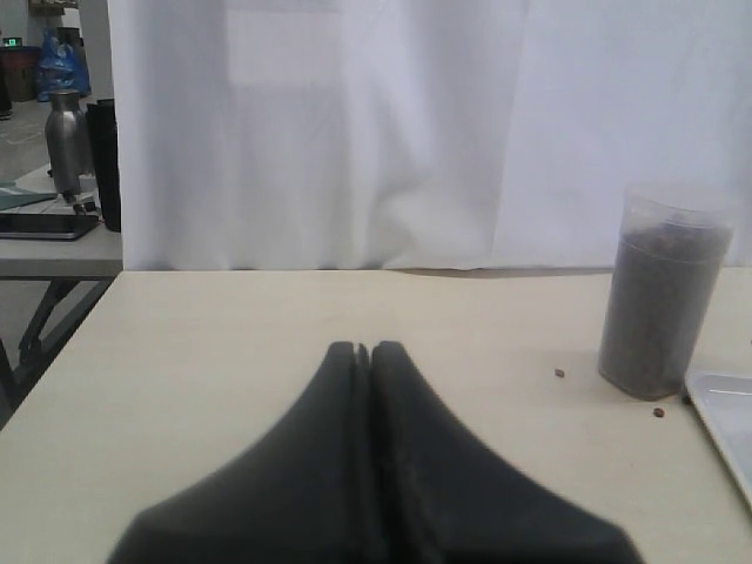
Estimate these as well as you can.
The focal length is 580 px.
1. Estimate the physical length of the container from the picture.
About 18.7 cm.
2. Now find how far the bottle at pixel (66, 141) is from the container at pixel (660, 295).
About 98.9 cm.
